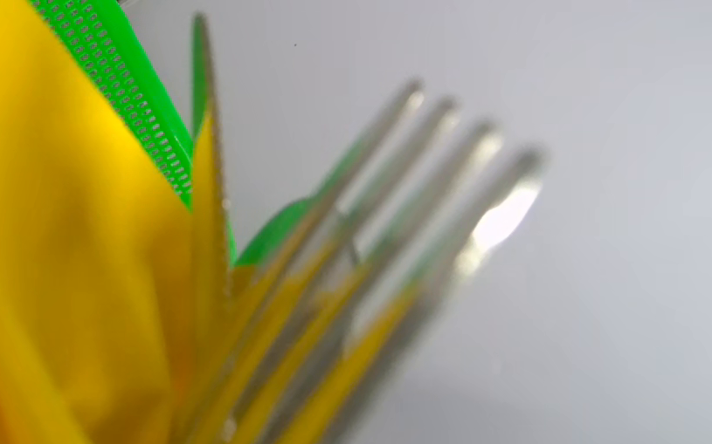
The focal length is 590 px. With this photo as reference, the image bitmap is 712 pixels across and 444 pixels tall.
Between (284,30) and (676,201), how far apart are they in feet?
1.493

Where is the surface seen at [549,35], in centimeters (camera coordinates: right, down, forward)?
(19.4, -18.9, 71.9)

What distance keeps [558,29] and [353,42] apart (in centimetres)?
21.4

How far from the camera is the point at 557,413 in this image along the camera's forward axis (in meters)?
0.752

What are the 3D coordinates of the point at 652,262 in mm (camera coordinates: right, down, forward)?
(294, 40, 733)

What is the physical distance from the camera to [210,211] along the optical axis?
87 millimetres

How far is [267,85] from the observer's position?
0.749 meters

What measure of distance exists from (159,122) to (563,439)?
22.12 inches

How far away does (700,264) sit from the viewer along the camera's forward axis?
72.9 centimetres

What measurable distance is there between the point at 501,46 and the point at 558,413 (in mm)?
389

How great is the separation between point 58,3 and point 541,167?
1.731 feet

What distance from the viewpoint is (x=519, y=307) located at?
74.6cm

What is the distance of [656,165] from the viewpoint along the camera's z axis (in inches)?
28.50

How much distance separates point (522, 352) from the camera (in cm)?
74.9

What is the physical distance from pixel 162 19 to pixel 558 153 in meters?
0.499

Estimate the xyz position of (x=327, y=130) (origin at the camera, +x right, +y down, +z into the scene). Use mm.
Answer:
(-42, -106, 748)

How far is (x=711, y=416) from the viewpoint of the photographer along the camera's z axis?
742 mm

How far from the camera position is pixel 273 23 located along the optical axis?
741mm
